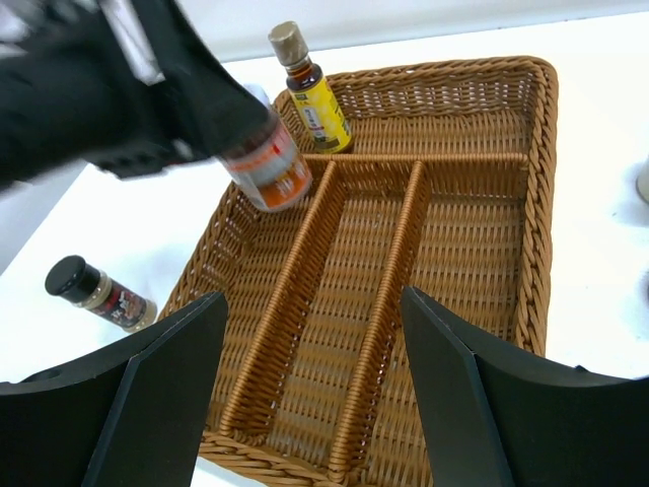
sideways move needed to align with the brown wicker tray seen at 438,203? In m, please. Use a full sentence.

To line the gripper up with the brown wicker tray seen at 438,203, it needs to move 0.112 m to the right.

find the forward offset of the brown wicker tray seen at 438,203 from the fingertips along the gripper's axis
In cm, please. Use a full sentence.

Looking down the gripper's axis, the fingertips are behind the brown wicker tray seen at 438,203 by 19.1 cm.

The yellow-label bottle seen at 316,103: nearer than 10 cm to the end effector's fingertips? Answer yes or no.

No.

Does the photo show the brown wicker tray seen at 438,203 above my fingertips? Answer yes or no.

Yes.

